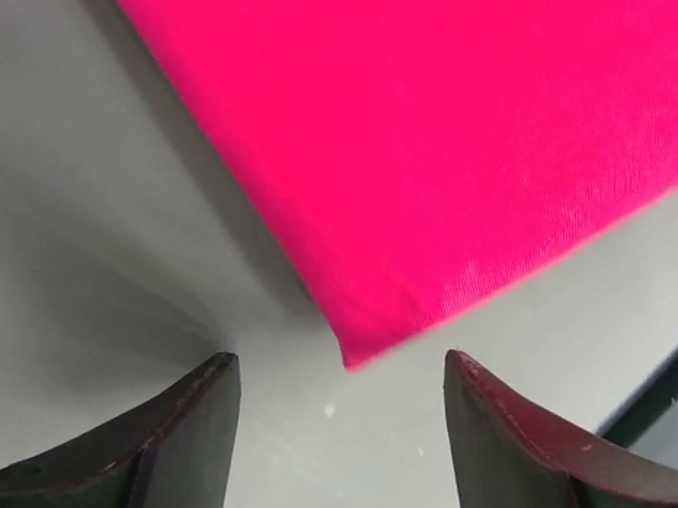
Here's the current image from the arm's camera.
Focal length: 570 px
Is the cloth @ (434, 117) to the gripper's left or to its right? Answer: Right.
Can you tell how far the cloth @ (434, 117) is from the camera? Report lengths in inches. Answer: 4.5 inches.
